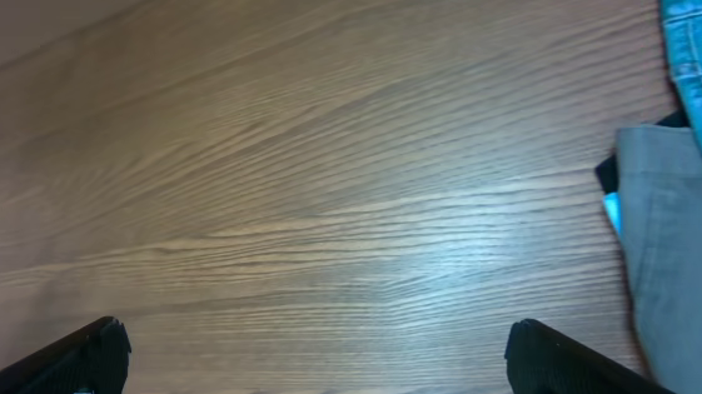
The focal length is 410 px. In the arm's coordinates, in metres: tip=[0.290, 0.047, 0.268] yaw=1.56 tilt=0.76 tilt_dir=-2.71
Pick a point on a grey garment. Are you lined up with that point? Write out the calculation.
Grey garment: at (666, 191)
Going straight down, the gripper lands at: (440, 307)
Gap right in the image ≈ 0.156 m
Gap up in the image ≈ 0.079 m
Image right, in the arm's axes = (cos(yaw), sin(yaw)) = (cos(1.56), sin(1.56)) = (0.011, 1.000)
Image up, in the arm's axes = (-sin(yaw), cos(yaw)) = (-1.000, 0.011)
Move = gap right × image right + gap up × image up = 0.156 × (0.011, 1.000) + 0.079 × (-1.000, 0.011) = (-0.077, 0.157) m
Goal = tip + move = (0.290, 0.047) + (-0.077, 0.157) = (0.213, 0.204) m
Distance to move = √((-0.077)² + 0.157²) = 0.175 m
Lined up (within 0.02 m)? 0.175 ≥ 0.02, so no
